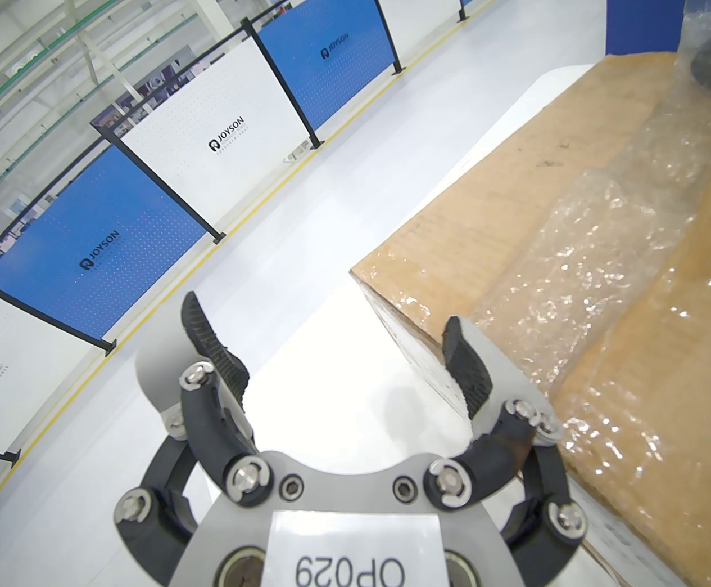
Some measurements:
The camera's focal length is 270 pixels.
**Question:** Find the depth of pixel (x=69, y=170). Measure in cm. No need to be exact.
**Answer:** 180 centimeters

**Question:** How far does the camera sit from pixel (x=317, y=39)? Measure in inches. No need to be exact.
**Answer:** 96 inches

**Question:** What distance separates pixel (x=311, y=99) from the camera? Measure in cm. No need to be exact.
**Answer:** 262 centimeters

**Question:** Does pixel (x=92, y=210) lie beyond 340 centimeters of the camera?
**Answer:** No

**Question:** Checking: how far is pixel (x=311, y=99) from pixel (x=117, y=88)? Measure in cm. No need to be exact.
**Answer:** 936 centimeters

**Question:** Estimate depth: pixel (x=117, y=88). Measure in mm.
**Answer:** 7375 millimeters

